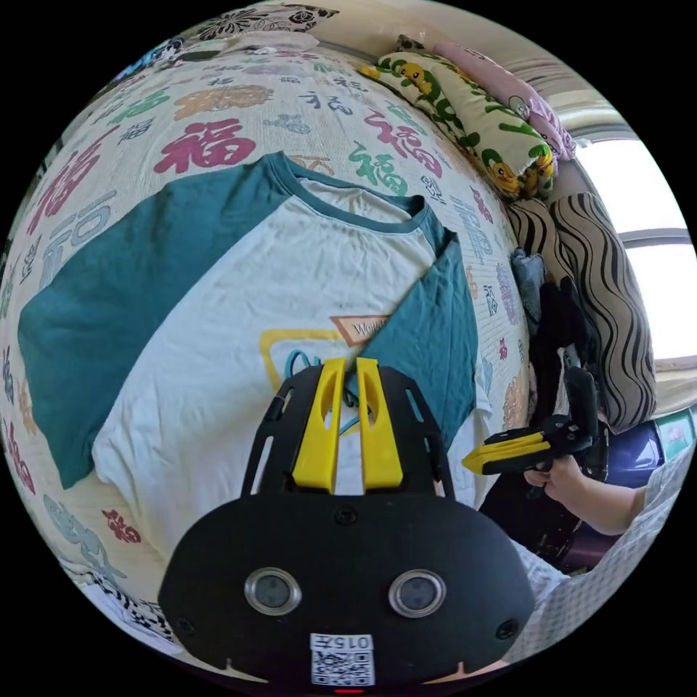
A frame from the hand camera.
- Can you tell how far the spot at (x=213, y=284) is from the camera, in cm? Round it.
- 14 cm
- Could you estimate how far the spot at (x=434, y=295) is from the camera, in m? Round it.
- 0.24 m
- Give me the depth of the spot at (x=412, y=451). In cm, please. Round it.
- 7 cm
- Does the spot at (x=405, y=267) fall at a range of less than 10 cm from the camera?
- no
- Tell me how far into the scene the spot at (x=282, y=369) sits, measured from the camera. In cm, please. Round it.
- 16 cm
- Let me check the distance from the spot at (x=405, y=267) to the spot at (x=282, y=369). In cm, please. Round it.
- 18 cm
